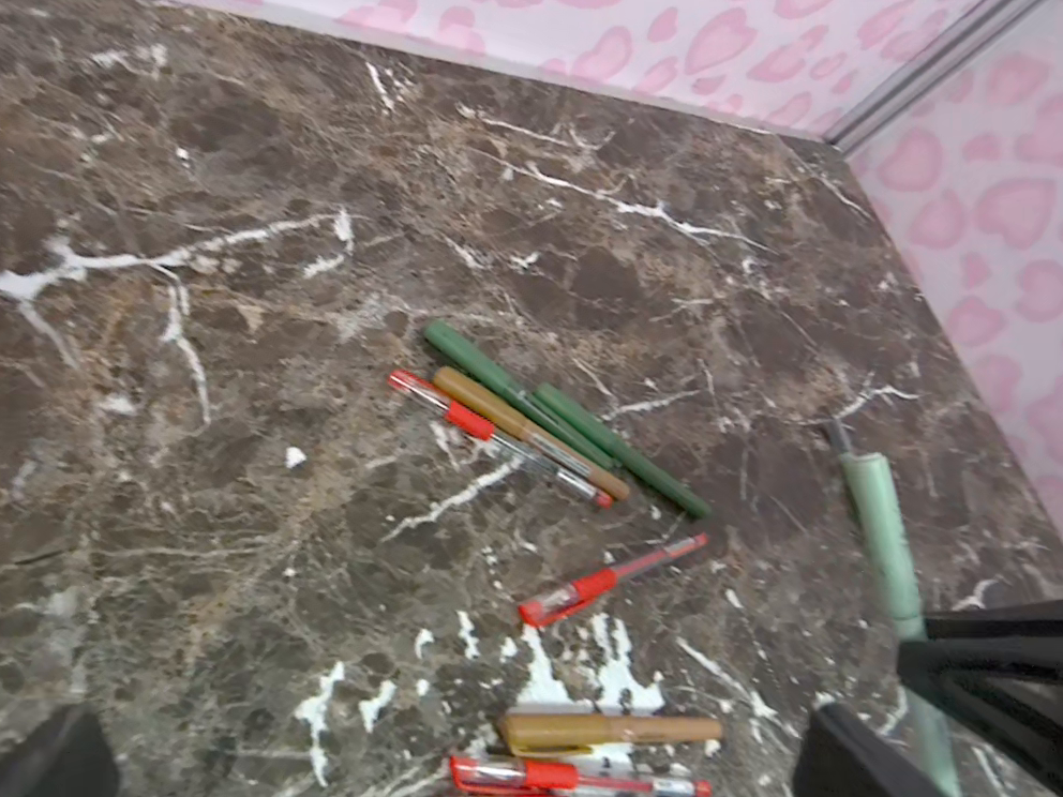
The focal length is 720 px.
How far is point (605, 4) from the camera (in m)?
0.614
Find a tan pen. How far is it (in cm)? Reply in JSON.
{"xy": [462, 390], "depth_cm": 40.6}
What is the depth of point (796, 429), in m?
0.561
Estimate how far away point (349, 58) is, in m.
0.508
